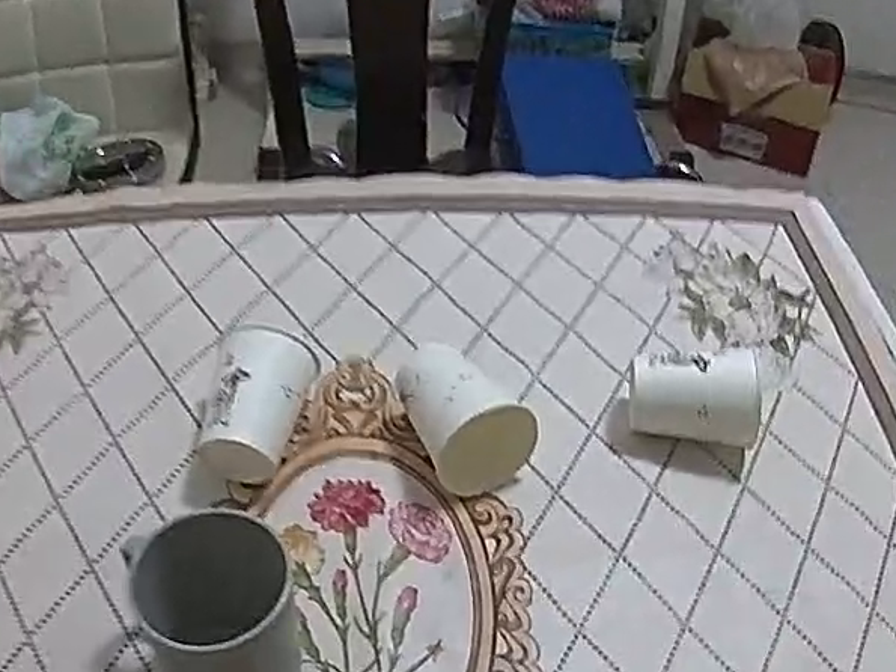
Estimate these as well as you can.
Reading this image like a line of English text, which would you reach first, the grey mug at [210, 579] or the white printed cup at [478, 436]?
the grey mug
Measured horizontally, which is nearer the right border of the photo: the grey mug at [210, 579] or the white printed cup at [478, 436]?
the white printed cup
